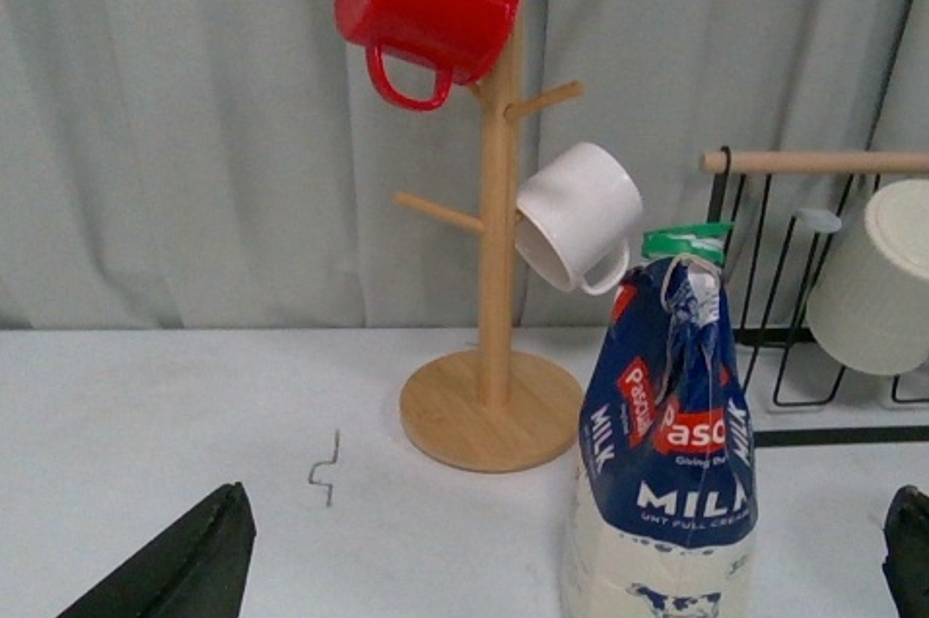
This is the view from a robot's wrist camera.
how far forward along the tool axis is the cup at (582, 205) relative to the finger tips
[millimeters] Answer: Approx. 347 millimeters
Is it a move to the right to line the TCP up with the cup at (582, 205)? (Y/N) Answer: Y
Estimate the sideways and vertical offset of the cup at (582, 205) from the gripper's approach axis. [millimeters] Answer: Right by 48 millimeters; down by 93 millimeters
